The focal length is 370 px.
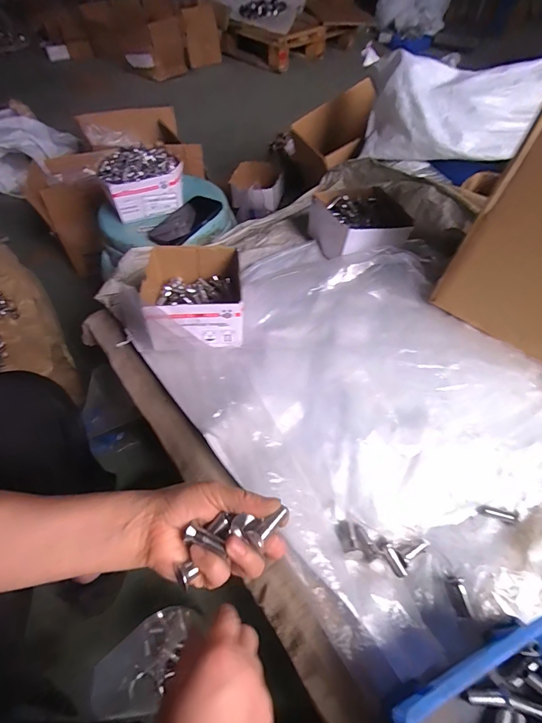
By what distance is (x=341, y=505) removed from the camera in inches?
16.56

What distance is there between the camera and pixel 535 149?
1.250 feet

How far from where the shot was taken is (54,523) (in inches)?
10.92

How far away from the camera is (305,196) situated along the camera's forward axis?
2.931ft

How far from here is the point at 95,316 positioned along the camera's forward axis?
0.643 m

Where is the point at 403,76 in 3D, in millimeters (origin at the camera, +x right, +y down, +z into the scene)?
(271, -582, 751)

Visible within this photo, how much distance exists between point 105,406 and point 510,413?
74.7 centimetres

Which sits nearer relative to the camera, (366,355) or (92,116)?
(366,355)

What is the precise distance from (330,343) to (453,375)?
171 mm

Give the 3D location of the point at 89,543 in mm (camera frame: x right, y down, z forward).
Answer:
(-135, 135, 273)

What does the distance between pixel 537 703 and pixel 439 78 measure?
39.33 inches

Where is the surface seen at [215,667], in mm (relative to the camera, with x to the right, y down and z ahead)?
(-38, 208, 249)

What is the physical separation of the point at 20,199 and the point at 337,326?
1.654 metres

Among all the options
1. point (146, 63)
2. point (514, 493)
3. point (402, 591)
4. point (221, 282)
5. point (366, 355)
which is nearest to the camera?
point (402, 591)

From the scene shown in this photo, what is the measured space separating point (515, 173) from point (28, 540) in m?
0.578

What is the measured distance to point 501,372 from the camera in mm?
489

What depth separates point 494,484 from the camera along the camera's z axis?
0.434 m

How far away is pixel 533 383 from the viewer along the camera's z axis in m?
0.479

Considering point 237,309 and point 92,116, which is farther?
point 92,116

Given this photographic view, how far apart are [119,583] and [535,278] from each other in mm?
785

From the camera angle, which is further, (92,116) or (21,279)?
(92,116)

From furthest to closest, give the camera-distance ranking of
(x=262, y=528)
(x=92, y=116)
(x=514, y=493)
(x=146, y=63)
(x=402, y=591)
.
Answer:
(x=146, y=63)
(x=92, y=116)
(x=514, y=493)
(x=402, y=591)
(x=262, y=528)

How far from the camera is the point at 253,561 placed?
26.9cm
